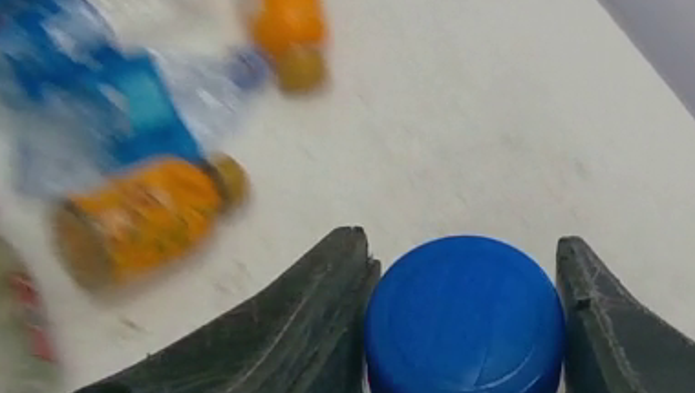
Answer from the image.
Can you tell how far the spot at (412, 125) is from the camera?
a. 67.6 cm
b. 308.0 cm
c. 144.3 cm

a

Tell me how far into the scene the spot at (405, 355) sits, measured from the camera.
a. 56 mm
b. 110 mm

b

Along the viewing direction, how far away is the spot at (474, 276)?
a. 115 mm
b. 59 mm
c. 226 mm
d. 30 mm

a

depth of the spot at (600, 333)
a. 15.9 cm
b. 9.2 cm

b

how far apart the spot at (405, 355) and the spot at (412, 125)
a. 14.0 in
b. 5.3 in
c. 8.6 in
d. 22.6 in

d

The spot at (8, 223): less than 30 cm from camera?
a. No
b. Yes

a

